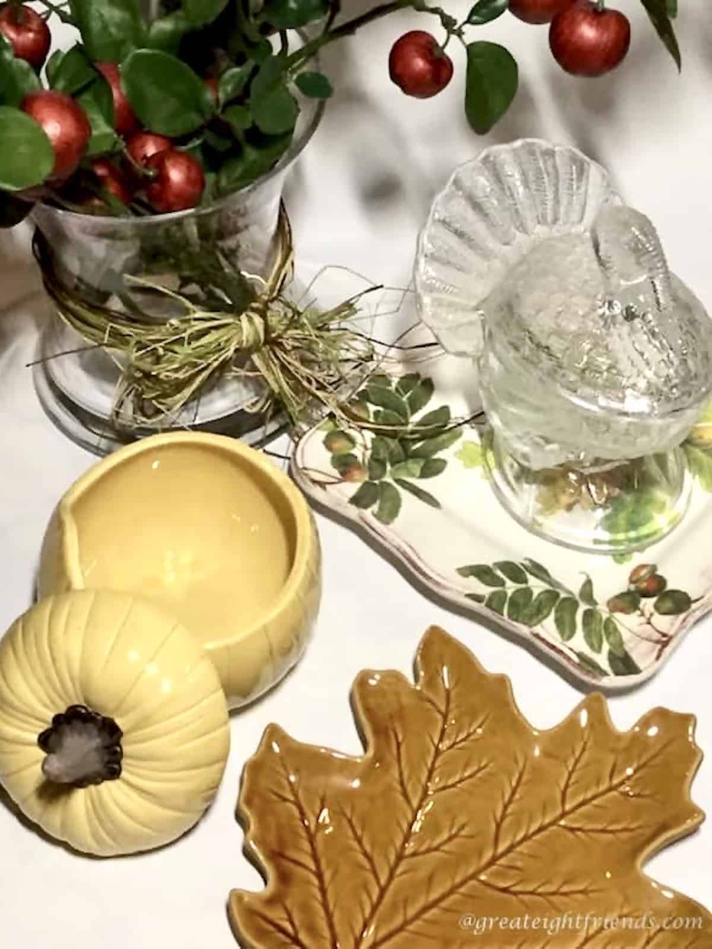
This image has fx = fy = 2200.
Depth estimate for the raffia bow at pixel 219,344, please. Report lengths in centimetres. roughly 86.7 cm
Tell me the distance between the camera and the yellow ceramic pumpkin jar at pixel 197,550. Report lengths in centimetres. roughly 89.5 cm
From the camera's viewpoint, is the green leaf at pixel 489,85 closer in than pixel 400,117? yes
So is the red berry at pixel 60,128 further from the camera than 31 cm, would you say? yes
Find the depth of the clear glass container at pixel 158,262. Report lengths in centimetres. roughly 85.9 cm
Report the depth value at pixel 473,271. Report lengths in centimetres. roughly 91.8 cm
